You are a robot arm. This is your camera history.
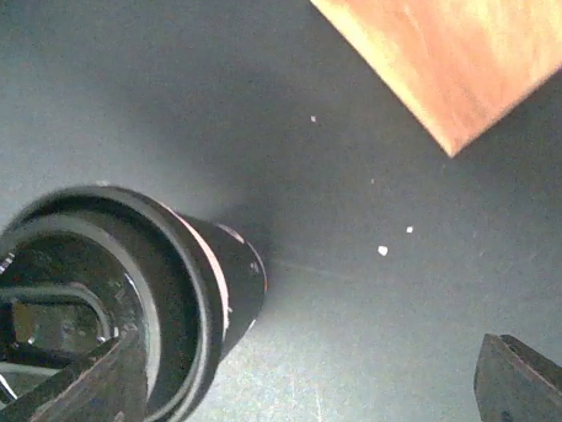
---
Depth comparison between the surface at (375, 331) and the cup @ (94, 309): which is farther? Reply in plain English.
Farther: the surface at (375, 331)
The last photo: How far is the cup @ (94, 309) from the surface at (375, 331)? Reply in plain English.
Around 15.0 cm, point to point.
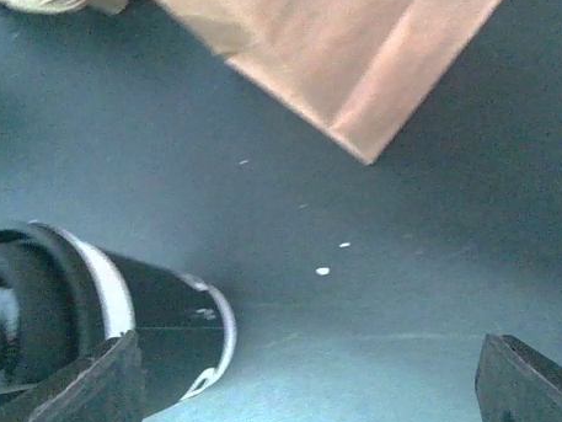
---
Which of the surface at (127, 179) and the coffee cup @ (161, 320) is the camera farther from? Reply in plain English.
The surface at (127, 179), it's more distant.
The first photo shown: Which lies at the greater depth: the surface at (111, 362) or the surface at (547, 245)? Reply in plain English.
The surface at (547, 245) is the farther one.
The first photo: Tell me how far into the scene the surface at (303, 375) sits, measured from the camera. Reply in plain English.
Depth: 25.8 cm.
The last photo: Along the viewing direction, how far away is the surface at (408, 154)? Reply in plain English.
Depth: 24.0 cm.
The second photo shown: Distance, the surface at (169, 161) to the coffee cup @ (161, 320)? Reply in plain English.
roughly 13.4 cm
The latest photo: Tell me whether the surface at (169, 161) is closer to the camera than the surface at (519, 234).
nope
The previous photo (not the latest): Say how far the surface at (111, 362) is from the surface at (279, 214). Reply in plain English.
Estimated: 18.1 cm.
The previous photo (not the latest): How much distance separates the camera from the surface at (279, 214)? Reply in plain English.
26.4 cm, roughly.
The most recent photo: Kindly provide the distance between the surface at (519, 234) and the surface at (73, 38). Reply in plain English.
Straight line: 34.0 cm.
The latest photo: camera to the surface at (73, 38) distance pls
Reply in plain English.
Its depth is about 36.8 cm.
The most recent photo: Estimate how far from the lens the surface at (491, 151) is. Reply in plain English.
22.3 cm, roughly.
